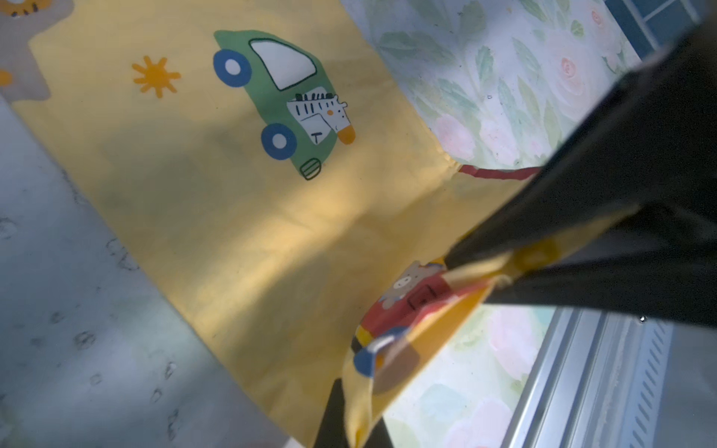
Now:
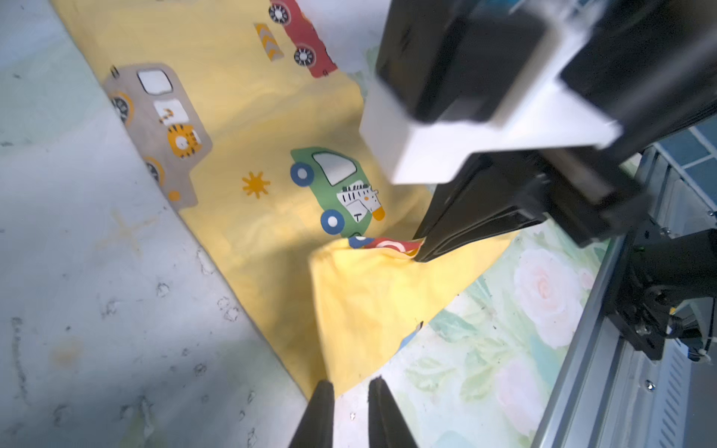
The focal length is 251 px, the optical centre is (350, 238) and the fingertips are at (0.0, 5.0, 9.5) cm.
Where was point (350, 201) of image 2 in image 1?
[307, 115]
